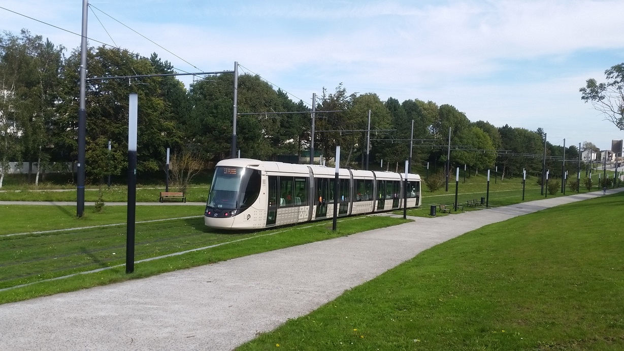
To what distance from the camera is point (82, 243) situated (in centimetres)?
1548

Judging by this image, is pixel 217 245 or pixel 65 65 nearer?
pixel 217 245

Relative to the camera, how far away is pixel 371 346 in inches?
237

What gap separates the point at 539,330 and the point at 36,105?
5574 cm

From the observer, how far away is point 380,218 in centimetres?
2781

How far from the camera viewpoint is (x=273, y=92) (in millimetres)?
78938

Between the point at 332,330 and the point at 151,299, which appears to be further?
the point at 151,299

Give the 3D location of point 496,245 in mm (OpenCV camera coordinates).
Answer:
(5688, 2148, 16078)

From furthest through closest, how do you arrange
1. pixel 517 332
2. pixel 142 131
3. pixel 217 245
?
pixel 142 131, pixel 217 245, pixel 517 332

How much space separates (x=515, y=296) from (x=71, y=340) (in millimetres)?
6248

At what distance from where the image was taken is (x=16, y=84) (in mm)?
48312

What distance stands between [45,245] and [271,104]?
6166 centimetres

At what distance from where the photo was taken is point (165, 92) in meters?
67.8

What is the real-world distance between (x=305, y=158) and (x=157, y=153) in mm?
24957

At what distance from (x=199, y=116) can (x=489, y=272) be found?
5602cm

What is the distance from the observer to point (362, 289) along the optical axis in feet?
31.8

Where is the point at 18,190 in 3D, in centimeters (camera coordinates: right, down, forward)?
(-1906, 100, 3388)

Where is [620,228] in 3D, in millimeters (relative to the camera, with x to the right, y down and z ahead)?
(9632, 1658, 16328)

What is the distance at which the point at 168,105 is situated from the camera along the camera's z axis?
65375 millimetres

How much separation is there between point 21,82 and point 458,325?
52285mm

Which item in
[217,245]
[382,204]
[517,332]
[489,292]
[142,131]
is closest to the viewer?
[517,332]

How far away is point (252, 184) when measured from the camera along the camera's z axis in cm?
1956

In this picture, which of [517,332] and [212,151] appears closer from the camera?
[517,332]
